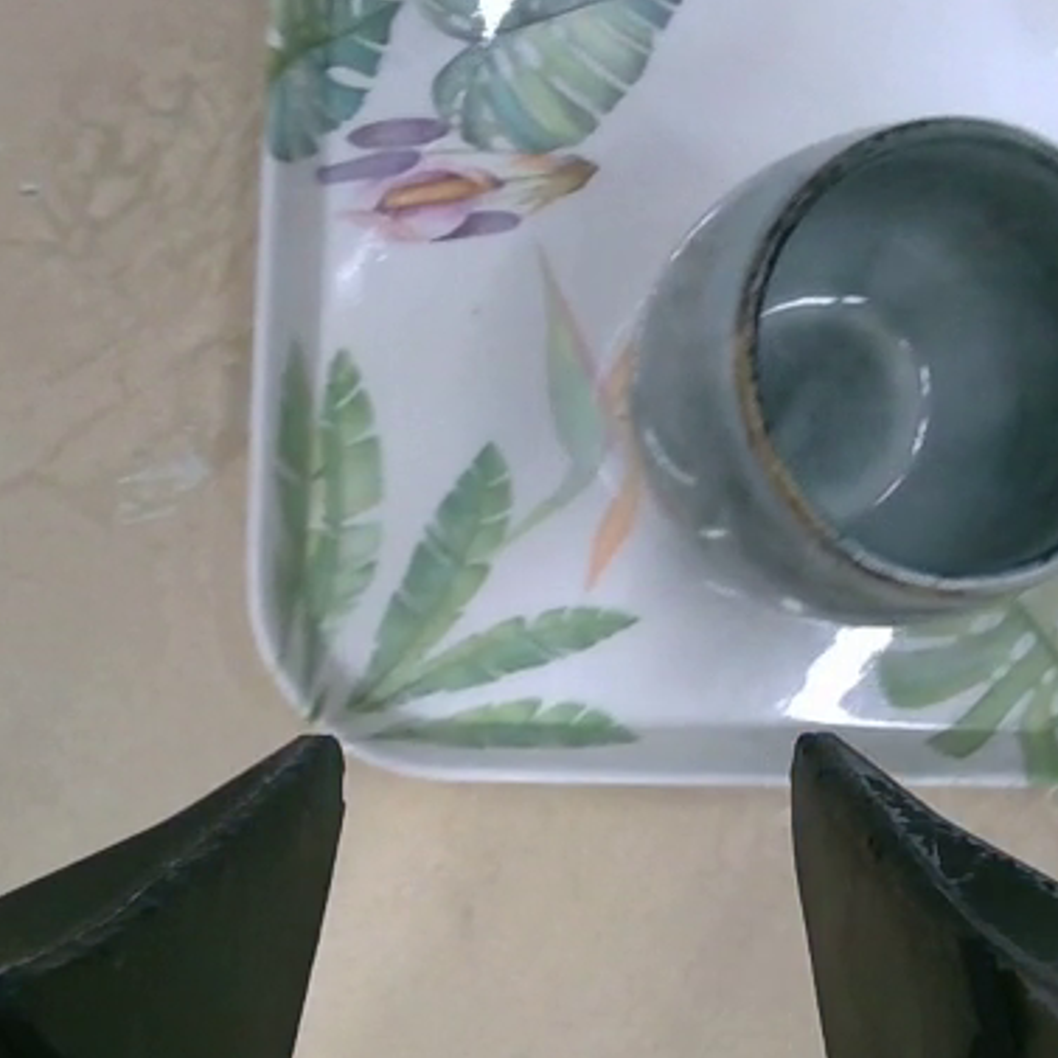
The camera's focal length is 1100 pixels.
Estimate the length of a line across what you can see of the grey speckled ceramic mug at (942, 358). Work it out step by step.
Real size ≈ 7.9 cm
Edges: (930, 122), (955, 604)
Apparent size = √((955 − 930)² + (604 − 122)²) = 483 px
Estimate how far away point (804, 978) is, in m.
0.275
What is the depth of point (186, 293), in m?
0.249
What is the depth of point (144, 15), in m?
0.247
